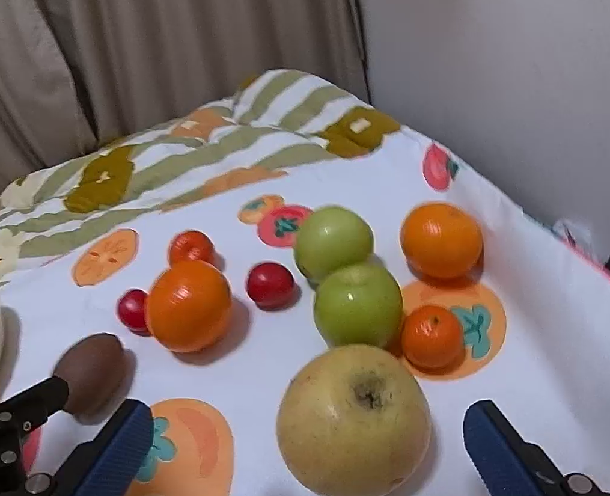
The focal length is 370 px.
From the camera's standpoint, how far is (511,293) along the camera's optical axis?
0.22 meters

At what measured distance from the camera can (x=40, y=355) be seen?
254 millimetres

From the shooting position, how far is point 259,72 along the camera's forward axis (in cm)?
129.4

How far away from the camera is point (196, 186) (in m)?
0.78

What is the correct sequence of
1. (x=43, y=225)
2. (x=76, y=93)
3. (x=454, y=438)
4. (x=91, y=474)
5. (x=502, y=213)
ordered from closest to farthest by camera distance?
(x=91, y=474), (x=454, y=438), (x=502, y=213), (x=43, y=225), (x=76, y=93)

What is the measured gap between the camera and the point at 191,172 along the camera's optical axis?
0.81 meters

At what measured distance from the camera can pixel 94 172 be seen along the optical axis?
934mm

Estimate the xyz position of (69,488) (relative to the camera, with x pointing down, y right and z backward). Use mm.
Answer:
(52, -55, -58)

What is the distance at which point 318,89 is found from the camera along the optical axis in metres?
1.00

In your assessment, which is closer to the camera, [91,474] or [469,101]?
[91,474]

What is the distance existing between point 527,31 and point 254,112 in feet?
2.59

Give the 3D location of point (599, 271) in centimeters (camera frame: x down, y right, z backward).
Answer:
(0.6, 15.8, -15.1)

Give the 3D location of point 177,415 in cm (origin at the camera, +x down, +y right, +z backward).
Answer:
(10.1, -7.9, -20.0)

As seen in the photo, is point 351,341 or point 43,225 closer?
point 351,341

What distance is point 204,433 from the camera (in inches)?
7.43

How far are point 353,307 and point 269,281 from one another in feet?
0.24

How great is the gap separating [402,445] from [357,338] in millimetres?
73

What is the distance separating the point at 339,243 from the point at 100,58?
126.4cm

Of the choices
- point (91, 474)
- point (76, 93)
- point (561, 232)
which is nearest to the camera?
point (91, 474)

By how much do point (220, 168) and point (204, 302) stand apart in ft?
2.09

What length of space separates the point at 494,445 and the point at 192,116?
4.024ft

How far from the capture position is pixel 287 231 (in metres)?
0.32

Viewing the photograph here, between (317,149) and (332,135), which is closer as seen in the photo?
(317,149)
